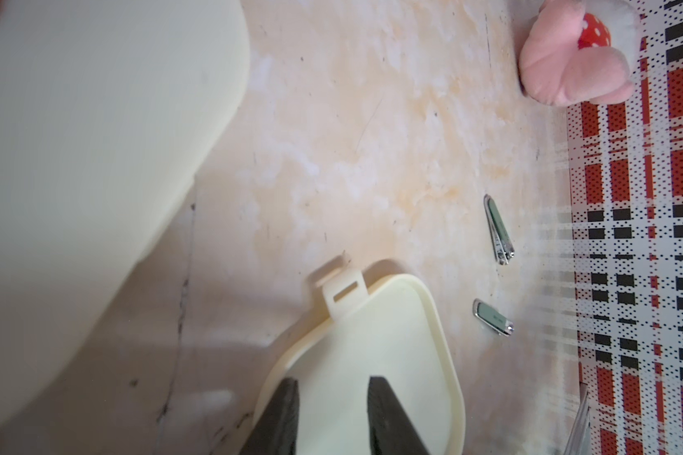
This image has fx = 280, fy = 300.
Straight-line check: does the short loose clipper at (x=493, y=319) lie more than 100 mm from the fingertips? (yes/no) yes
How should the long loose clipper at (x=499, y=229) be displaced, using the camera's left/right, up/down and forward/back directions, so that it sits where the short loose clipper at (x=493, y=319) is? (Unit: millimeters) 13 mm left, 64 mm down, 13 mm back
